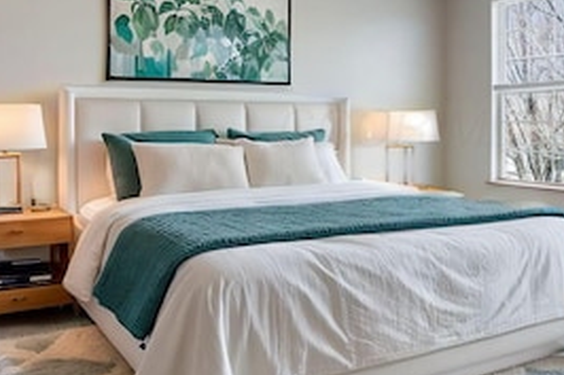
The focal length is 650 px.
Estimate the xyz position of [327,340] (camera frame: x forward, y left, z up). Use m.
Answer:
(2.30, -0.17, -0.52)

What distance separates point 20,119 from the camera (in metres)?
3.86

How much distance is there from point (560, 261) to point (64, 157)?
2.97 m

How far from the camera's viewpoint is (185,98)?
179 inches

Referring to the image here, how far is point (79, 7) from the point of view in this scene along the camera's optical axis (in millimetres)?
4391

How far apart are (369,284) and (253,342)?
461mm

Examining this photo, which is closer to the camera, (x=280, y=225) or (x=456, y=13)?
(x=280, y=225)

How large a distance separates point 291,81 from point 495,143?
181 cm

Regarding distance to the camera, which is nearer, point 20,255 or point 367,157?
point 20,255

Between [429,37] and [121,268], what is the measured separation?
150 inches

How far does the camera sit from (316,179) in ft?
13.8

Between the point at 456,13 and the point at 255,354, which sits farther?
the point at 456,13

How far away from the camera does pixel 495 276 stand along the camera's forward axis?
2.58m

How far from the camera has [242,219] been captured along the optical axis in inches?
112

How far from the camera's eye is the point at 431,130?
5026mm

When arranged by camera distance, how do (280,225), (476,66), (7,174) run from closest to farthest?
1. (280,225)
2. (7,174)
3. (476,66)

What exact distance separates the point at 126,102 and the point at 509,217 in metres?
2.60

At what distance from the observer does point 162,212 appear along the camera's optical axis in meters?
3.12

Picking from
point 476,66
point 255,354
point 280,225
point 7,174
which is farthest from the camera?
point 476,66

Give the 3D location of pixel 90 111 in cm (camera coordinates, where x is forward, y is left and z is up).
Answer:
(429, 113, 49)

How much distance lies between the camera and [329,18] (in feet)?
16.9

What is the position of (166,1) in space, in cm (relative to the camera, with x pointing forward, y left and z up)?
(457, 75, 128)

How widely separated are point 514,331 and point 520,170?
2.78 metres
